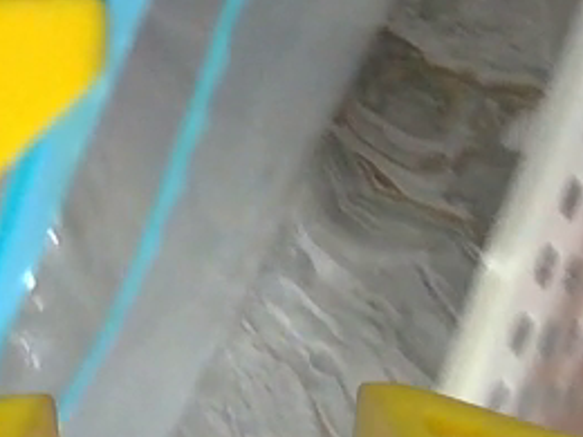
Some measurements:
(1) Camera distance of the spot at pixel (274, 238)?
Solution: Approximately 0.302 metres.
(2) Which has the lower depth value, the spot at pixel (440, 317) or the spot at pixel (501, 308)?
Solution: The spot at pixel (501, 308).
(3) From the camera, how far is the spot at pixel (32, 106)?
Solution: Approximately 0.129 metres.
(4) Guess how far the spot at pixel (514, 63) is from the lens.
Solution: Approximately 0.265 metres.
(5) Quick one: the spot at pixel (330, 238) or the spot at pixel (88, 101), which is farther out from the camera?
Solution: The spot at pixel (330, 238).
